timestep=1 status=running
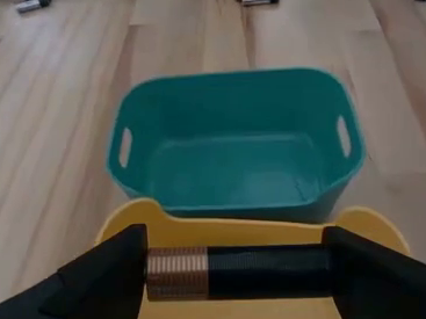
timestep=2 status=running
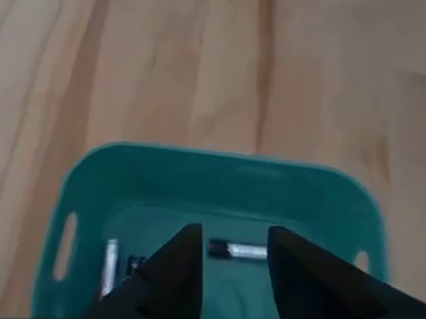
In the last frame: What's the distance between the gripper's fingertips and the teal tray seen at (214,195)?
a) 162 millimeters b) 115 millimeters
b) 115 millimeters
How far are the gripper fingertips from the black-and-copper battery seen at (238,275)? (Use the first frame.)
16 millimeters
